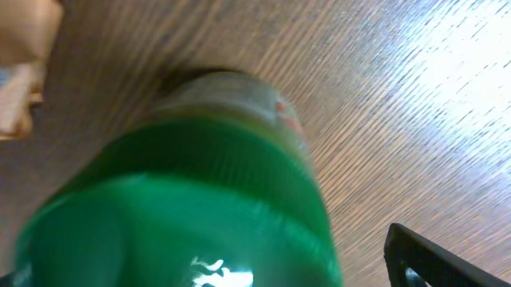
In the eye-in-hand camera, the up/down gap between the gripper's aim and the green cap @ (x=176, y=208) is 44 millimetres up.
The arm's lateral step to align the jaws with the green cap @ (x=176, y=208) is 12 millimetres left.
